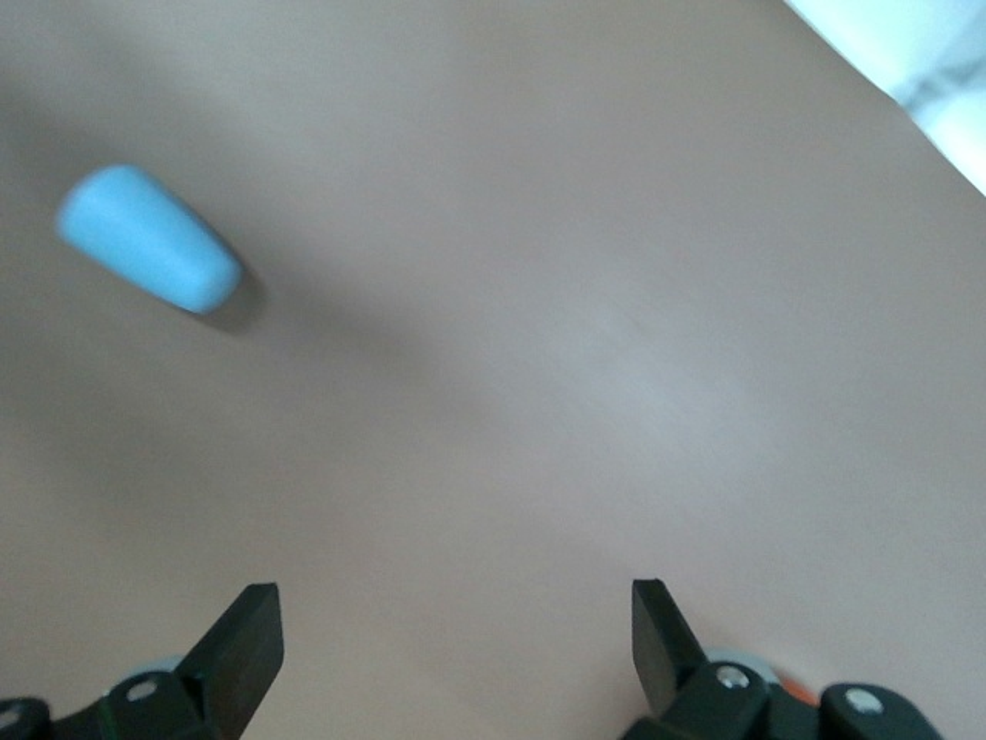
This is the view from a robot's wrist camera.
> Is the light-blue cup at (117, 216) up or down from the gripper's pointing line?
up
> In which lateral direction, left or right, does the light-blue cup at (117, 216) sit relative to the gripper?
left
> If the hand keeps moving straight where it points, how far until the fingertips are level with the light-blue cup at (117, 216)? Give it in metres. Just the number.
0.284
